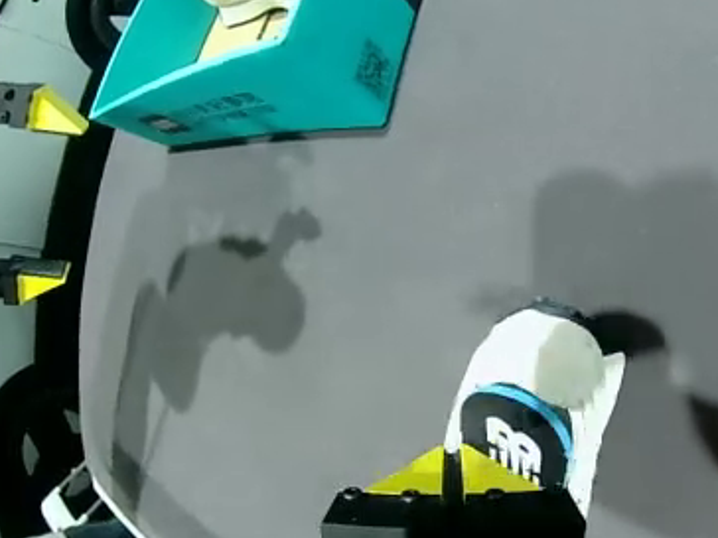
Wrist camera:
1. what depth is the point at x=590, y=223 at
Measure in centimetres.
Roughly 24.8 centimetres.
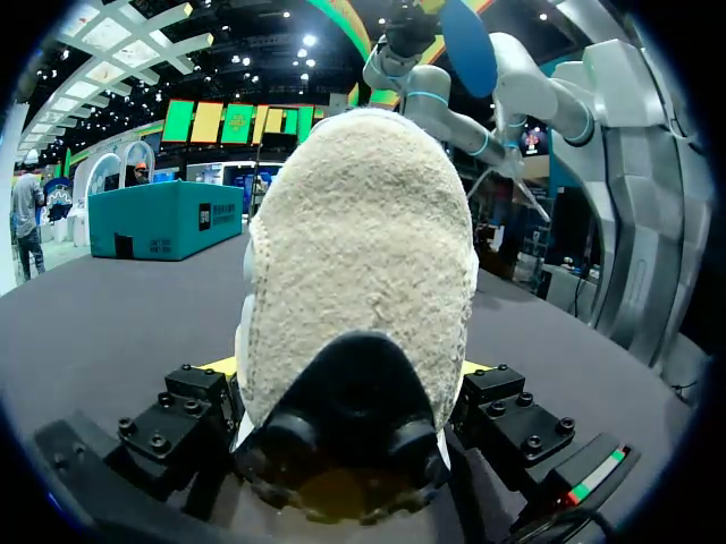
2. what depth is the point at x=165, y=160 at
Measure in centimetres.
Roughly 403.3 centimetres.
